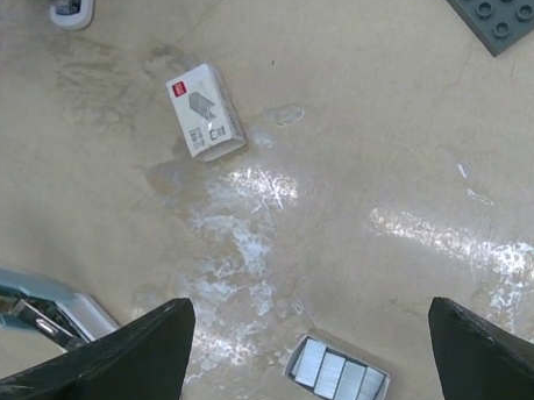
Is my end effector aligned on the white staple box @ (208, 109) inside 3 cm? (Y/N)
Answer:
N
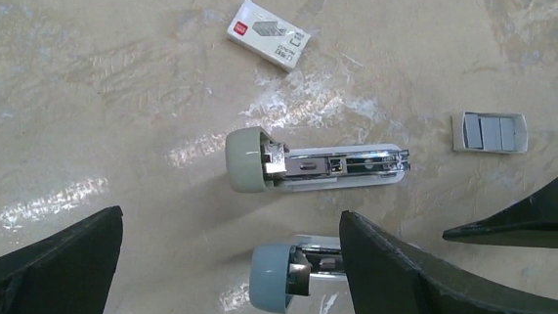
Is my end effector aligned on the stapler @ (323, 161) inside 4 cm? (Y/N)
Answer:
N
